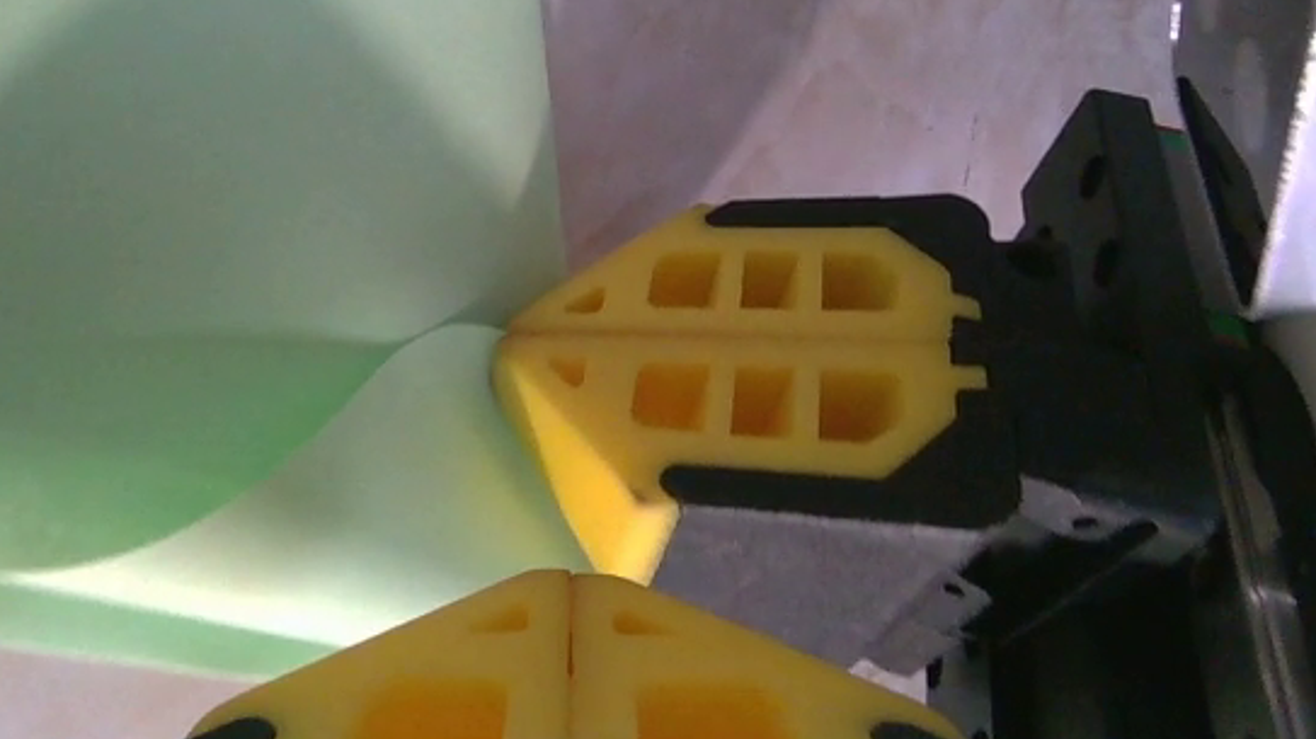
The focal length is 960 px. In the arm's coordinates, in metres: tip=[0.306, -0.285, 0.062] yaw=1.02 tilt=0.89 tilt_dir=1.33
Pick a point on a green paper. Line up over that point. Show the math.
Green paper: at (178, 132)
Going straight down, the gripper lands at: (303, 489)
Gap right in the picture ≈ -0.013 m
Gap up in the picture ≈ 0.047 m
Picture right, in the arm's axes = (cos(yaw), sin(yaw)) = (cos(1.02), sin(1.02)) = (0.523, 0.852)
Picture up, in the arm's axes = (-sin(yaw), cos(yaw)) = (-0.852, 0.523)
Move = gap right × picture right + gap up × picture up = -0.013 × (0.523, 0.852) + 0.047 × (-0.852, 0.523) = (-0.047, 0.014) m
Target = tip + move = (0.306, -0.285) + (-0.047, 0.014) = (0.259, -0.271) m
Length of the move = √((-0.047)² + 0.014²) = 0.049 m
Lined up before the move (within 0.02 m)? 0.049 ≥ 0.02, so no
